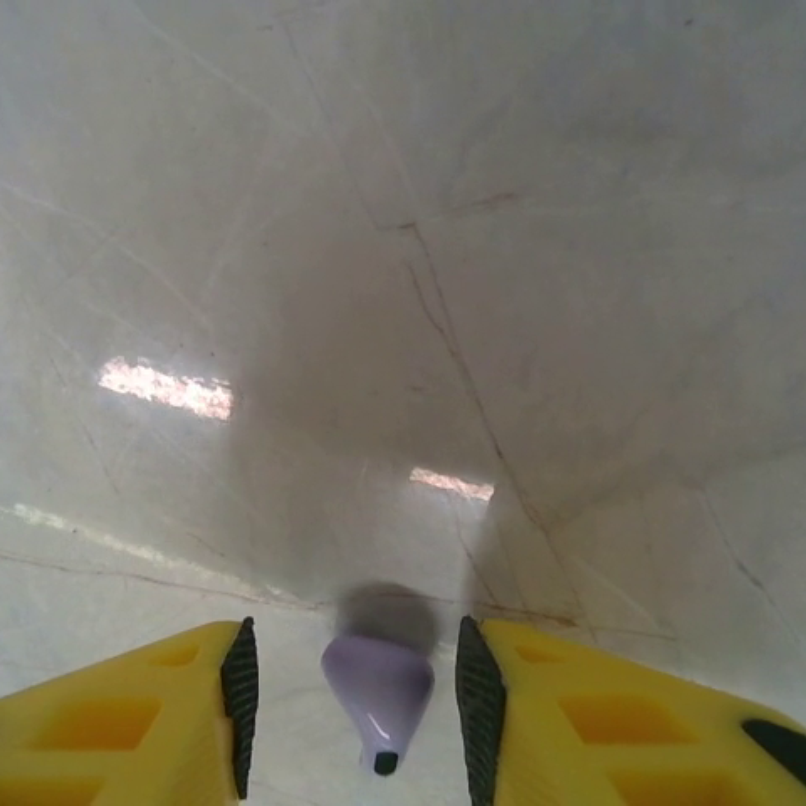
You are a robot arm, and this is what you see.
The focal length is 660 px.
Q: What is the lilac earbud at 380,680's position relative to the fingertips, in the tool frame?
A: 3 millimeters right, 1 millimeter down and 3 millimeters back.
